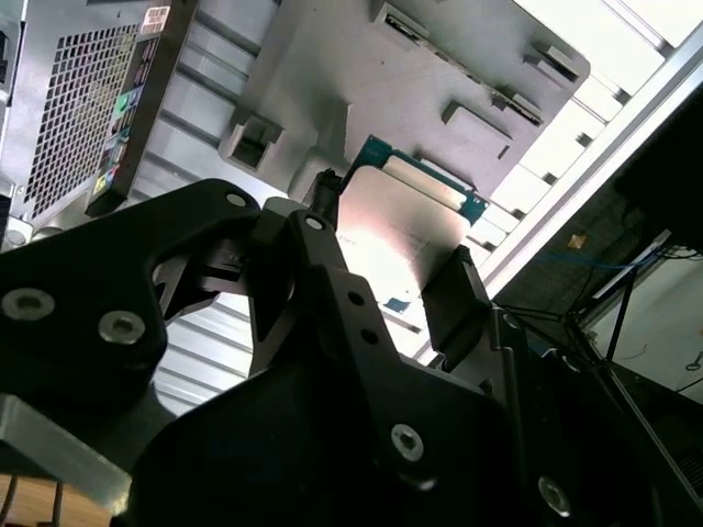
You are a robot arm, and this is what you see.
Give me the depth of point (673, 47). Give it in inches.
approximately 12.4 in
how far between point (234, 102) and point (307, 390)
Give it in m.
approximately 0.312 m
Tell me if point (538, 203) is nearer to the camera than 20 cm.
no
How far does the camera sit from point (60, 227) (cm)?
approximately 32.0 cm
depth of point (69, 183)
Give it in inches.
approximately 10.8 in
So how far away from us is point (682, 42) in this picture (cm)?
approximately 31.3 cm
